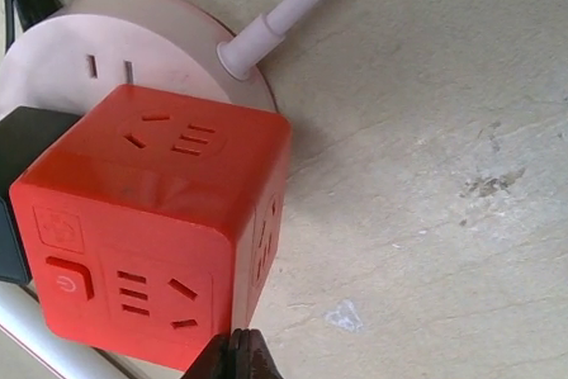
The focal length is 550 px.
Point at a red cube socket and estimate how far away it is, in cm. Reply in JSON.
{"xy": [146, 200], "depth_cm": 12.8}
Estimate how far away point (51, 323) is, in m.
0.165
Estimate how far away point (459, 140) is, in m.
0.177
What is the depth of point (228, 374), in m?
0.119
